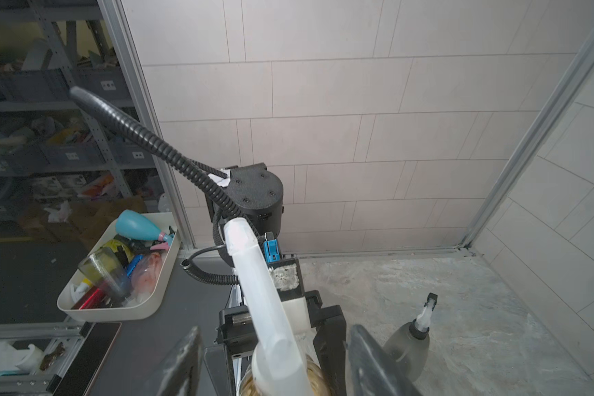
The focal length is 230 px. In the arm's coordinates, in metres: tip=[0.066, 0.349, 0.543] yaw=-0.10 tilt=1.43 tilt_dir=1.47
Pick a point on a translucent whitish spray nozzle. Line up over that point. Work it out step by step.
Translucent whitish spray nozzle: pixel (269, 323)
Going straight down, the gripper lands at: (276, 335)
Gap right in the image ≈ -0.002 m
Gap up in the image ≈ 0.004 m
Image right, in the arm's axes = (cos(yaw), sin(yaw)) = (cos(-0.10), sin(-0.10)) = (0.995, -0.100)
Image up, in the arm's axes = (-sin(yaw), cos(yaw)) = (0.100, 0.995)
Move = gap right × image right + gap up × image up = -0.002 × (0.995, -0.100) + 0.004 × (0.100, 0.995) = (-0.002, 0.004) m
Goal = tip + move = (0.066, 0.349) + (-0.002, 0.004) = (0.064, 0.353) m
Distance to move = √((-0.002)² + 0.004²) = 0.004 m
Lined up before the move (within 0.02 m)? 0.004 < 0.02, so yes
